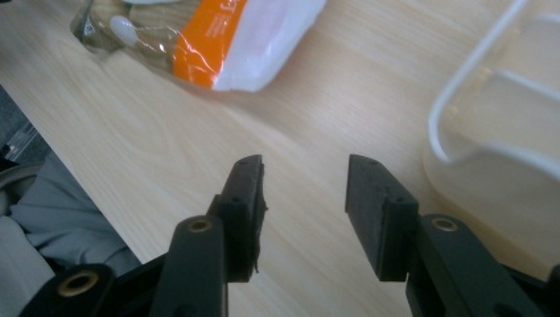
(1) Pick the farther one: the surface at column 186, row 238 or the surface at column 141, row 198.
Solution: surface at column 141, row 198
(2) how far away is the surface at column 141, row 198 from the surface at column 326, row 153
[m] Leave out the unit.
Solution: 0.128
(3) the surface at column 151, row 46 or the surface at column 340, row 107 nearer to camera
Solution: surface at column 340, row 107
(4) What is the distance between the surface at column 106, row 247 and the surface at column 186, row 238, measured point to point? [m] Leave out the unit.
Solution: 0.212
